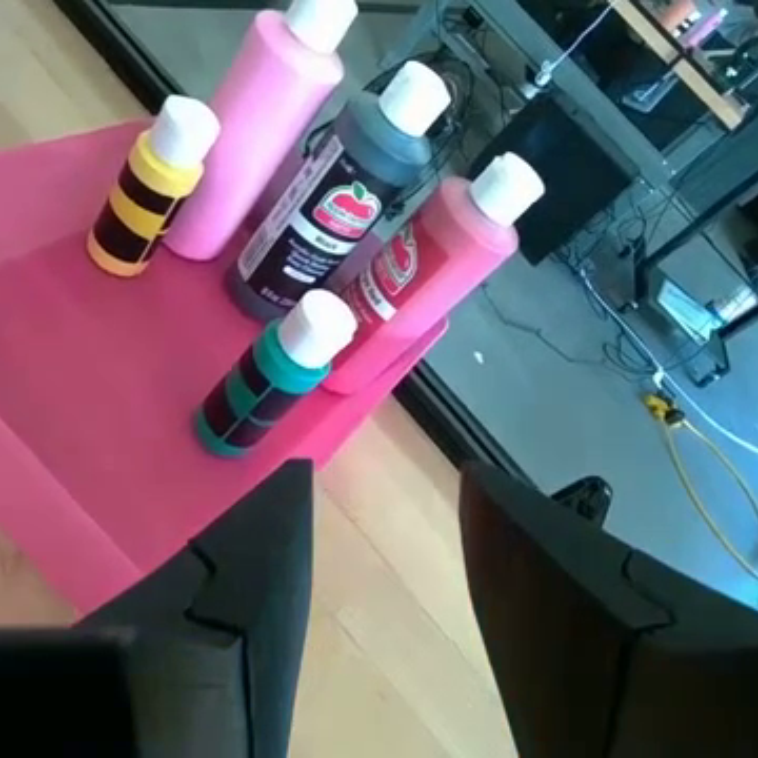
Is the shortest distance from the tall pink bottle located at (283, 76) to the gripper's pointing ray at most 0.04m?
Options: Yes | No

No

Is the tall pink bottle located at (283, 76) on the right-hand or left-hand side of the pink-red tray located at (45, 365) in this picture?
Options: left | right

right

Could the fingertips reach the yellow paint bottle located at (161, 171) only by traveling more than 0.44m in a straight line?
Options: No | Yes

No

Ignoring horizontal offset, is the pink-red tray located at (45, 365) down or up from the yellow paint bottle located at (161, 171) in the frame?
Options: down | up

down

